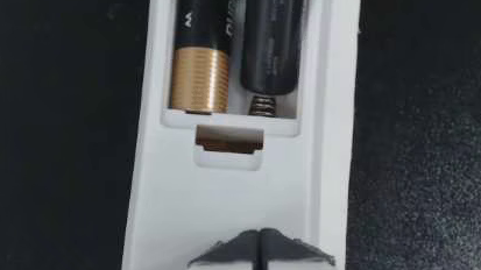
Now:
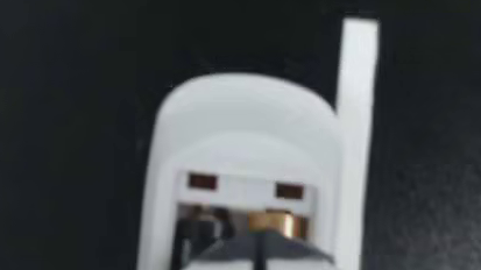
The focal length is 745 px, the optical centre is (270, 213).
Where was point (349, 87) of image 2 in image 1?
out of view
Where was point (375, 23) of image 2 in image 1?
out of view
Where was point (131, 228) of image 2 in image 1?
out of view
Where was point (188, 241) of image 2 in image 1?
out of view
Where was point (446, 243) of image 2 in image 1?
out of view
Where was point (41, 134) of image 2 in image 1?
out of view
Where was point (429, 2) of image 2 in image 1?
out of view
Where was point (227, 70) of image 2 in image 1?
out of view
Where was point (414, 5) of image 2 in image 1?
out of view
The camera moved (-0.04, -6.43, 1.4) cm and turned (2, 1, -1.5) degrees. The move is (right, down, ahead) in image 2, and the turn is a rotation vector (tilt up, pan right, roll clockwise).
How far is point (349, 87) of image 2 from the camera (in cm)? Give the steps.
Same point in image 1: out of view, so can't triangulate
Depth by eye ≈ 19.0 cm
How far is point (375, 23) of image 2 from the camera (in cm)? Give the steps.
Same point in image 1: out of view, so can't triangulate
Depth by eye ≈ 19.2 cm
